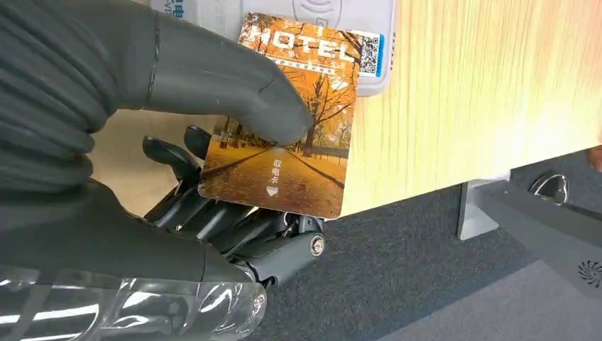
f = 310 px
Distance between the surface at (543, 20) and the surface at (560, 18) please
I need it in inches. 0.9 in
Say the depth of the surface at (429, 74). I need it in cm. 22.5 cm
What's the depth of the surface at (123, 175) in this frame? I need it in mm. 178 mm
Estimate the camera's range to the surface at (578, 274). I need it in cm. 106.8 cm
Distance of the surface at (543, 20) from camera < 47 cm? yes
